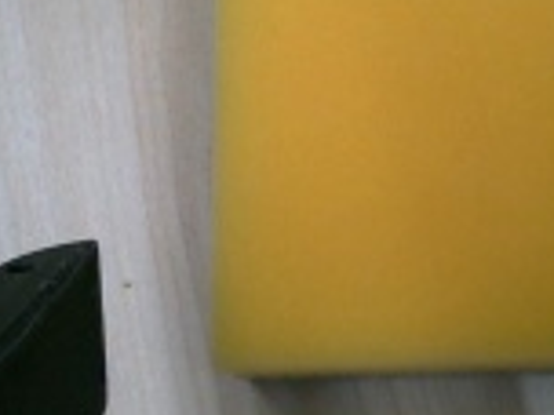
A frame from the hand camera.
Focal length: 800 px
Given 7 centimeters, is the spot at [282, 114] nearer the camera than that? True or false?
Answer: False
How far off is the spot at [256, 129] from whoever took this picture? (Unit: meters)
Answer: Approximately 0.118 meters
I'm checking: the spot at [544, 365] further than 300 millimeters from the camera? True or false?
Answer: False
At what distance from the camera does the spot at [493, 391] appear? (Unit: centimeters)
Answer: Approximately 13.9 centimeters
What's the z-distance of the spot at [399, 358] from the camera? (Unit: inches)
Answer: Approximately 4.3 inches
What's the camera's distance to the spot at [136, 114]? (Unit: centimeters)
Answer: Approximately 15.6 centimeters
